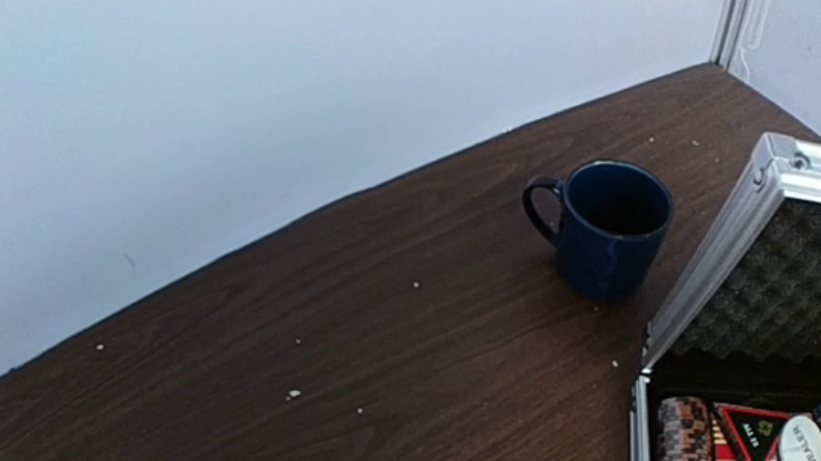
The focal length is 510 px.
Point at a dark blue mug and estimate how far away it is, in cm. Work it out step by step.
Pixel: (617, 206)
Opposite edges: (578, 168), (642, 282)
Span in the image = √((642 - 578)² + (282 - 168)²) = 131 px
Actual span ≈ 10.6 cm
Depth = focal length · actual span / span in the image = 510 · 10.6 / 131 = 41.3 cm
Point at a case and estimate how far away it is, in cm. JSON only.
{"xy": [780, 316], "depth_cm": 26.9}
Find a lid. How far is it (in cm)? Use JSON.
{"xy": [789, 278], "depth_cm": 23.3}
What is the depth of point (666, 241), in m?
0.452
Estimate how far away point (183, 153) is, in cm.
39.2
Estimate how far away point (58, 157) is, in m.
0.328
